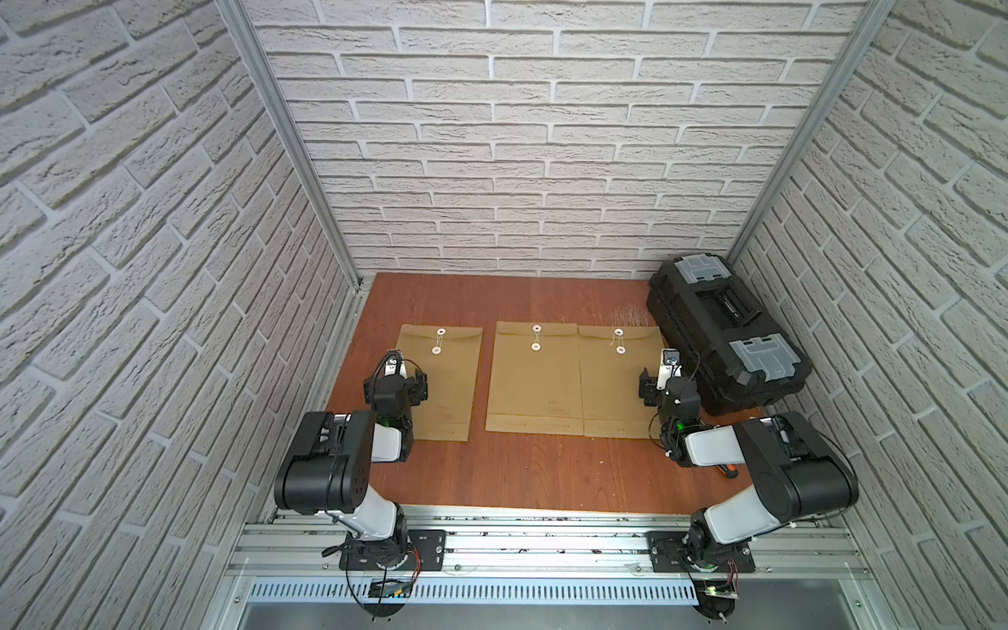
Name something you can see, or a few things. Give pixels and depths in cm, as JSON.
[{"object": "black plastic toolbox", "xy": [703, 313], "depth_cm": 93.9}]
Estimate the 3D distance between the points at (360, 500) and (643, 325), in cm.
89.5
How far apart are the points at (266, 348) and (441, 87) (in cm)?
68.4
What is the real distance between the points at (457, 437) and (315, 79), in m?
0.86
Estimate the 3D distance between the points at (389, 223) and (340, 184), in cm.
16.0
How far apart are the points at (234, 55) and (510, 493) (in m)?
1.05
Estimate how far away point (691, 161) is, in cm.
96.2
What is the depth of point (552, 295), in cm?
121.0
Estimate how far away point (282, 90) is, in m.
0.83
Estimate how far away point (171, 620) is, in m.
0.62
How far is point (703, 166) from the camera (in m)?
0.97
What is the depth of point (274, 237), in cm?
85.4
